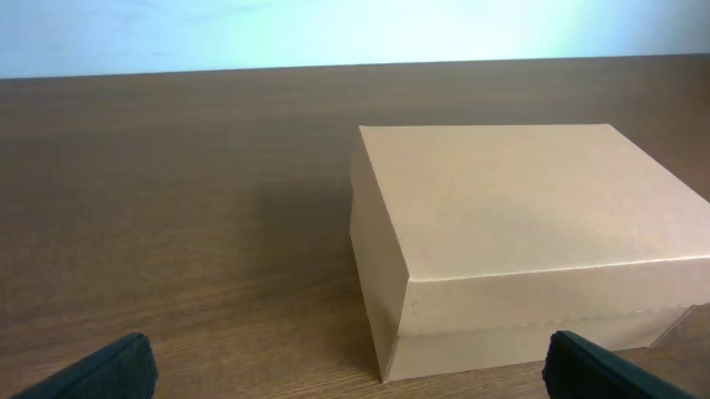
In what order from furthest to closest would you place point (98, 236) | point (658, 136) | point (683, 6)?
point (683, 6) > point (658, 136) > point (98, 236)

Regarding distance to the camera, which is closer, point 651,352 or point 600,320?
point 600,320

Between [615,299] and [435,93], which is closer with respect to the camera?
[615,299]

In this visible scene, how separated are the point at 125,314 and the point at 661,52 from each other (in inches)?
38.62

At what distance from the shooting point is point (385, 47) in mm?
624

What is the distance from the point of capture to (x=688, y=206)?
231 millimetres

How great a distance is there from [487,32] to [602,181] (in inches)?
19.25

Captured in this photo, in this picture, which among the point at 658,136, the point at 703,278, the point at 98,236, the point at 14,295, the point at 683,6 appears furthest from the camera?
the point at 683,6

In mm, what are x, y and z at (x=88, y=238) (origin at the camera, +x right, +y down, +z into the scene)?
(-209, 31, 313)

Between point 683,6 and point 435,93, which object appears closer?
point 435,93

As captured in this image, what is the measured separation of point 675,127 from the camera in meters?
0.549

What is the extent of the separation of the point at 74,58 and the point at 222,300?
1.431 feet

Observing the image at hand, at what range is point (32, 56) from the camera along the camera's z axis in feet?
1.642

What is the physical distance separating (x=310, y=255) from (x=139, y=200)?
0.164 metres

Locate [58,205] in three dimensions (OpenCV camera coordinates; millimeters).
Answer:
(-252, 5, 338)

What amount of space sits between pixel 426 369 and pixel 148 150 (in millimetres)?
342

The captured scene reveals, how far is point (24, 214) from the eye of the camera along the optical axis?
1.070 feet

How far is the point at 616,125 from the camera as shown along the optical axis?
53.7cm

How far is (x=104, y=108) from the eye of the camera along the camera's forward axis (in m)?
0.468

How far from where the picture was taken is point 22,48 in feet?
1.618

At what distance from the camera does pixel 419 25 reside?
24.23 inches

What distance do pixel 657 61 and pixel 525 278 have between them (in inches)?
32.16

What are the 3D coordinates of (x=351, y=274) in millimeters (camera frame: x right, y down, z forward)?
(-3, 57, 305)
